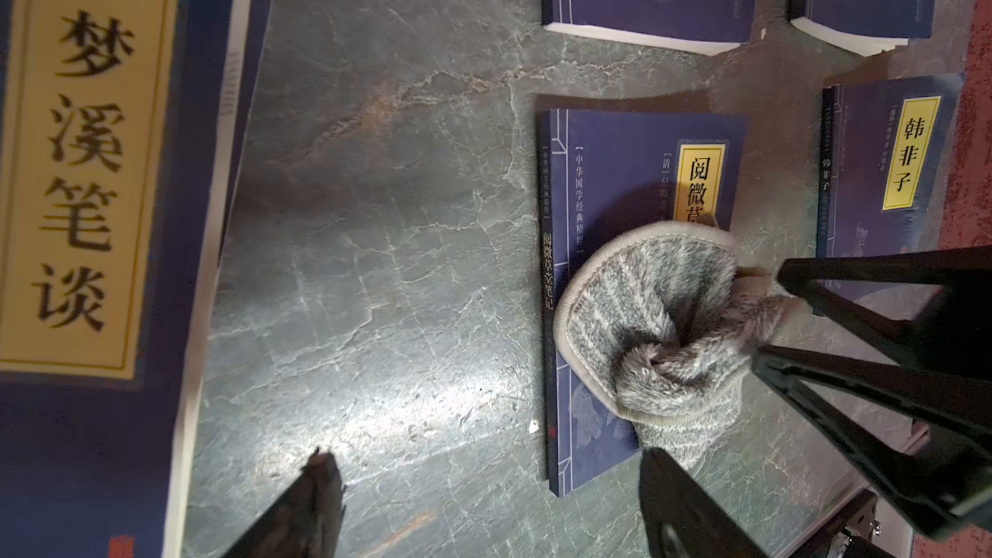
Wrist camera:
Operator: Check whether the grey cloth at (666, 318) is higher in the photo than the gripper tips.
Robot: Yes.
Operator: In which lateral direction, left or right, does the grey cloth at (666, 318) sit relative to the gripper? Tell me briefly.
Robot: Right, as far as I can tell.
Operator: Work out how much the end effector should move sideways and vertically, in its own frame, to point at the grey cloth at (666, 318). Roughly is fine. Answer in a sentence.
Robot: Move the gripper 0.09 meters right and 0.04 meters down.
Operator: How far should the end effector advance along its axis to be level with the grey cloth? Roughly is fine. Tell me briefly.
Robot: 0.11 meters from the fingertips.
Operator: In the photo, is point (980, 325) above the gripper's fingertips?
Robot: Yes.
